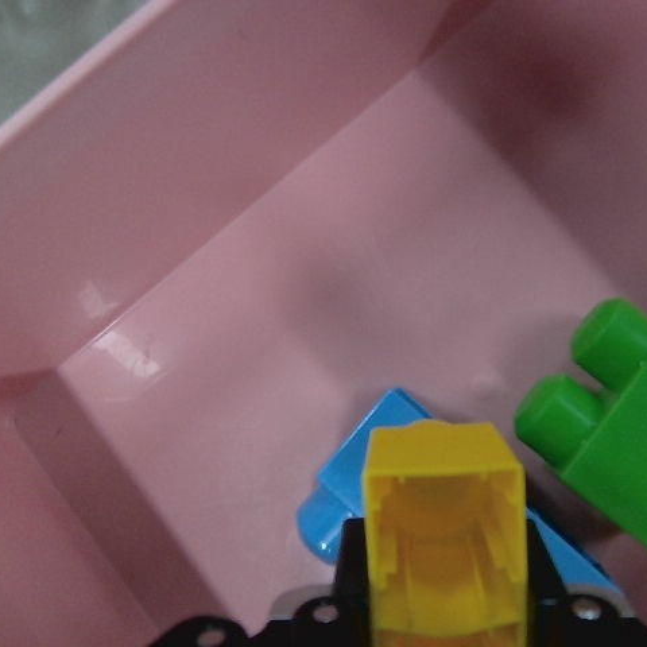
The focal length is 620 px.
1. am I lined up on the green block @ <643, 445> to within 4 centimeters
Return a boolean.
False
